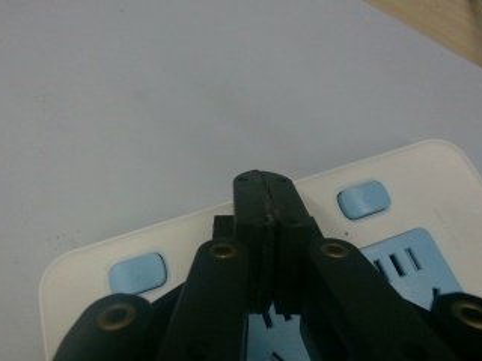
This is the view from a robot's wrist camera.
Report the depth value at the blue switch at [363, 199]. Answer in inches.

Close to 4.6 inches.

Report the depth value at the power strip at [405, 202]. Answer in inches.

Close to 4.7 inches.

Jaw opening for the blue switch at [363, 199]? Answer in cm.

1.1 centimetres wide.

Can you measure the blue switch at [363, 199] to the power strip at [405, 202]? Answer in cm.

About 1.6 centimetres apart.

